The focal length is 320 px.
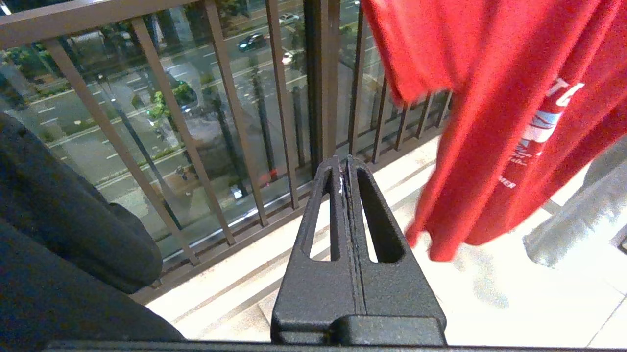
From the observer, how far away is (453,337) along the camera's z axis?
3.307ft

